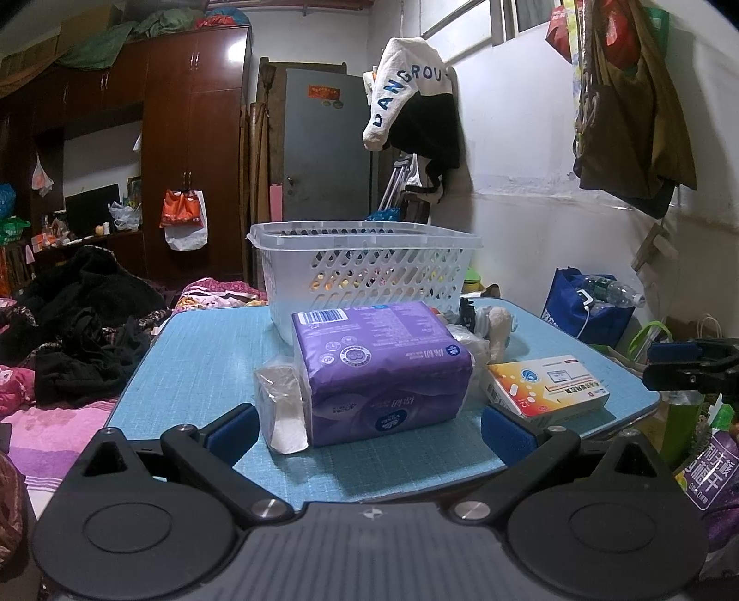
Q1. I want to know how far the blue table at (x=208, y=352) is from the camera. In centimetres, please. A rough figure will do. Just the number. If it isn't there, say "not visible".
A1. 36

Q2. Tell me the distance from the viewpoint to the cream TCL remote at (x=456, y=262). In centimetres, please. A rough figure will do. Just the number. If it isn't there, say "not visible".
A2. not visible

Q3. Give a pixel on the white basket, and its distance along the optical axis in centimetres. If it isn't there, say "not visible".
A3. (x=365, y=268), 37 centimeters

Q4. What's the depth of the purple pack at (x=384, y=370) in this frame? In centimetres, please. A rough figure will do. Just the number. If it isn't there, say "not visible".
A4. 22

